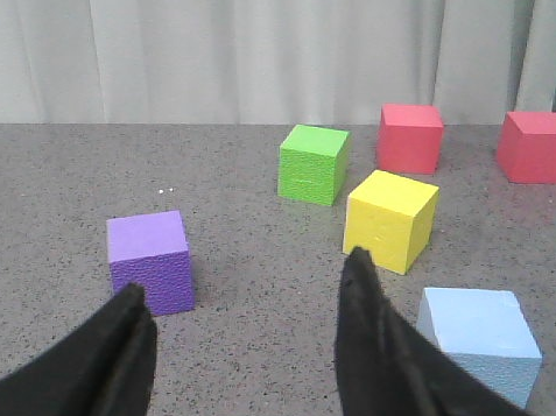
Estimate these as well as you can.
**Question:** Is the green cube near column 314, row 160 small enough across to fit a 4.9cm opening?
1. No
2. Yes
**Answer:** 1

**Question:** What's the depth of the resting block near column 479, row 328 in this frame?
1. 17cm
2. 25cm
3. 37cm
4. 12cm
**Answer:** 3

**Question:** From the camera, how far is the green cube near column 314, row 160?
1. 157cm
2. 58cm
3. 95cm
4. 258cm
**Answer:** 2

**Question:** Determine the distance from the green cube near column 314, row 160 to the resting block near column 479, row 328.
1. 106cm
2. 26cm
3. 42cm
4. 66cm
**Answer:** 2

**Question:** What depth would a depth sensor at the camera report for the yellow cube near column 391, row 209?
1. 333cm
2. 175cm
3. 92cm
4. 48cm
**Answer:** 4

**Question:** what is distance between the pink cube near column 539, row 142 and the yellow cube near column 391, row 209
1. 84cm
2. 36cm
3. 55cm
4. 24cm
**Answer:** 4

